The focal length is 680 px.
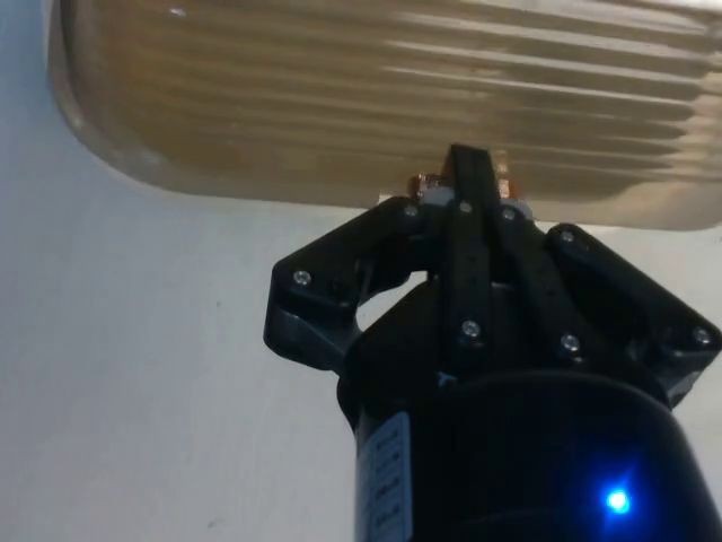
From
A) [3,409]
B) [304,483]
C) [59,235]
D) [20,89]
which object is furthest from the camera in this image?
[304,483]

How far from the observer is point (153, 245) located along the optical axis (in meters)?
0.51

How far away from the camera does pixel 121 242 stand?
50.9cm

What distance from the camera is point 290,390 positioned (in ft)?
1.89

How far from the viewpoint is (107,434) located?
0.57m

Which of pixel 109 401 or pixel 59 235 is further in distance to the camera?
pixel 109 401

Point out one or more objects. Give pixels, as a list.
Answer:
- little copper handle (436, 180)

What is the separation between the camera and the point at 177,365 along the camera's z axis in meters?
0.55

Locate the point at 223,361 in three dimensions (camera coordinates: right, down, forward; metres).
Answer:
(-0.113, 0.064, 0.558)

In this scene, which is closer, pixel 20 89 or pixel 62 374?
pixel 20 89

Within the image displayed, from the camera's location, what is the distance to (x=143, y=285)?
52.4 cm

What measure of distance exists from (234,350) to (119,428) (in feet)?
0.38

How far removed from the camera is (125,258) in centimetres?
51.4

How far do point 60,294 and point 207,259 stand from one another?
0.365 ft

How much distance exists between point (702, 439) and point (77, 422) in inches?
22.19

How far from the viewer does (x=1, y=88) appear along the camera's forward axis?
0.46 metres

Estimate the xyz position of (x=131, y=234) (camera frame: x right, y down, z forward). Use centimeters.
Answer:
(-17.1, -3.6, 50.8)

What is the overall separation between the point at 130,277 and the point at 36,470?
7.58 inches
